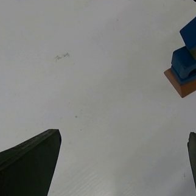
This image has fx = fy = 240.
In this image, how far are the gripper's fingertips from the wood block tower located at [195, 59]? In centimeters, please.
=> 19.7 cm
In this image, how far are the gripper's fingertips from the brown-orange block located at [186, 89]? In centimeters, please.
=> 22.7 cm
